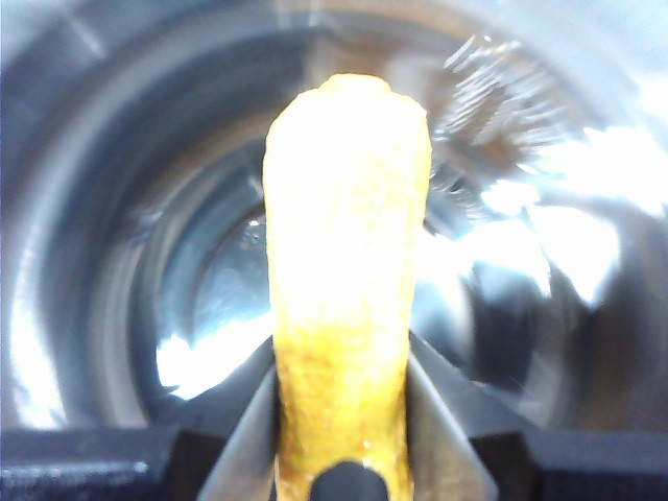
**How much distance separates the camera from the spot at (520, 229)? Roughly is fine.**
20 cm

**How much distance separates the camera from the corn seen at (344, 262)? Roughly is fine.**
9 cm

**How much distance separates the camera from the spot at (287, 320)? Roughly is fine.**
9 cm

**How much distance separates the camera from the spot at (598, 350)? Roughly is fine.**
18 cm

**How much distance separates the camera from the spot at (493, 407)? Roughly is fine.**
9 cm

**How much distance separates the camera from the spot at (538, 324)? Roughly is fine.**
20 cm

